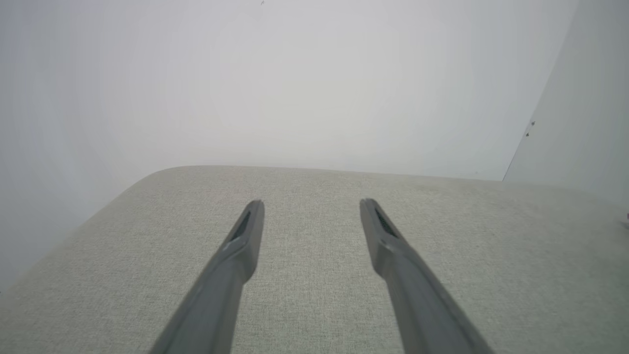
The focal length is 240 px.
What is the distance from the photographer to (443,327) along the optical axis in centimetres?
5.5

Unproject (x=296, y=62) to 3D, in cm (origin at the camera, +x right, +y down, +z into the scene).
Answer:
(-4.7, -27.6, 63.7)

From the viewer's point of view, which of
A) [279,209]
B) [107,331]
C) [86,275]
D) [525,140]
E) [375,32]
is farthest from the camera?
[525,140]

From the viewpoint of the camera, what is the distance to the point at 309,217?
37.3cm

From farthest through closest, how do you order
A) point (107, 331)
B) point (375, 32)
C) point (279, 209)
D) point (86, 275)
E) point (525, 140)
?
point (525, 140) → point (375, 32) → point (279, 209) → point (86, 275) → point (107, 331)

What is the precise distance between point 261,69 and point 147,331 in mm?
591

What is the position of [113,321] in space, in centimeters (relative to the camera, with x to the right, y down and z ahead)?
(-19.2, 14.7, 22.3)

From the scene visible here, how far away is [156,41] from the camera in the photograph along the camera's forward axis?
1.953 feet

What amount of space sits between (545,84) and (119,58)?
1.194 m

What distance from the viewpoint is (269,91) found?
667mm

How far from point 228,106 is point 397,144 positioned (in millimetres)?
513

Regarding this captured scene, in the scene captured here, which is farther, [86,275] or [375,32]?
[375,32]

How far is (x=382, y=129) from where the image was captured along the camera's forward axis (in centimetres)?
73.4

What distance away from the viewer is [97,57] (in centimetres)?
60.4

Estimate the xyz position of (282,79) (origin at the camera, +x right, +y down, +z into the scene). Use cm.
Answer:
(-8.6, -23.9, 65.5)

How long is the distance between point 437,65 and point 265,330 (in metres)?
0.725

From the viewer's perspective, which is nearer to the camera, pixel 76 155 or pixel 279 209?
pixel 279 209

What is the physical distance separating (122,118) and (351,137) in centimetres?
66.0

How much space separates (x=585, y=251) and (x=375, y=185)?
0.329 meters

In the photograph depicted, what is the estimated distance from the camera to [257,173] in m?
0.524

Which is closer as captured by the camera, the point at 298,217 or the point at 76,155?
the point at 298,217

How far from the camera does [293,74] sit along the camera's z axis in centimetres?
65.2

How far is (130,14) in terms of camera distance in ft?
1.853
